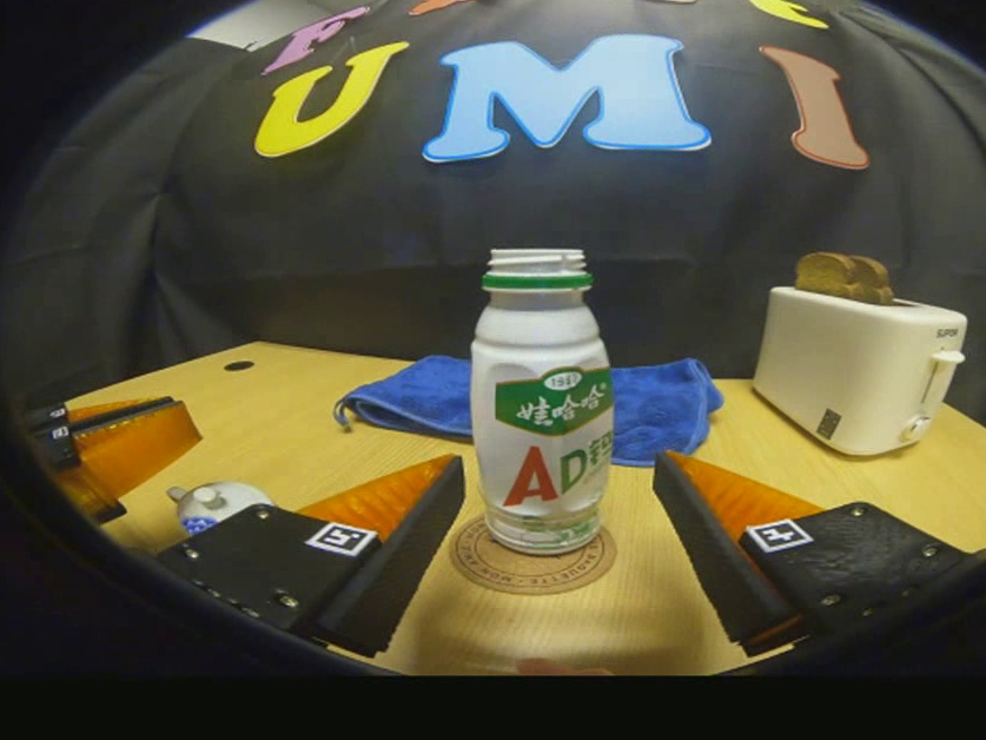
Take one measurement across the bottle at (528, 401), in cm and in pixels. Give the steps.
Actual size ≈ 5.6 cm
Edge pixels: (471, 401), (613, 401)
Size in the image = 613 - 471 = 142 px
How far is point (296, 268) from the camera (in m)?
0.561
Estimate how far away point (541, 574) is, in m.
0.151
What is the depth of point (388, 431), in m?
0.316
